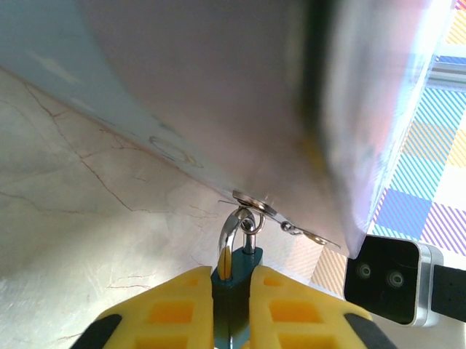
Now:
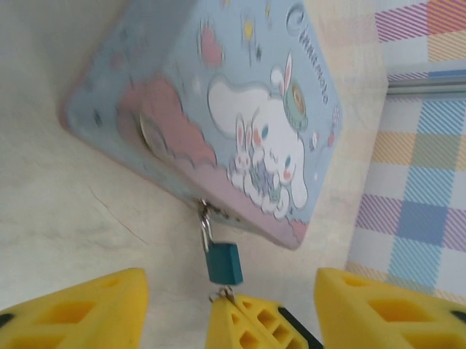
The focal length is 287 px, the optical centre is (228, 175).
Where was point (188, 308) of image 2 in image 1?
hidden
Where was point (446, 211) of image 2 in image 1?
[430, 205]
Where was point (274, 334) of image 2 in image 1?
out of view
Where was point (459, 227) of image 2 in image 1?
[440, 222]
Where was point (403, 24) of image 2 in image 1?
out of view
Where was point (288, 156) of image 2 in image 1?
moved
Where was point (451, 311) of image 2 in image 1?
on the gripper
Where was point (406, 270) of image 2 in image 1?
hidden
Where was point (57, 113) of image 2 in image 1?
out of view
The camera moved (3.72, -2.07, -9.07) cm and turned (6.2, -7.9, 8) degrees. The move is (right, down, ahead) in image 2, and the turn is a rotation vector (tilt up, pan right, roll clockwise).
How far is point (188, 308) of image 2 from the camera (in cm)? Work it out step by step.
In image 1: hidden, so can't triangulate
Depth by eye: about 24.1 cm
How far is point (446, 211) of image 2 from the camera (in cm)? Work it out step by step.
In image 1: (430, 205)
Lens distortion: small
Without the rotation = (430, 205) rotated by (-6.2, 7.9, -8) degrees = (504, 207)
Shift in x = 504 - 446 = 58 px
Pixels from centre = 504 - 228 = 276 px
Depth = (focal length * move right - pixels from centre * move ahead) / shift = (287 * 3.72 - 276 * (-9.07)) / 58 = (1067.64 - (-2503.32)) / 58 = 3570.96 / 58 = 61.6 cm
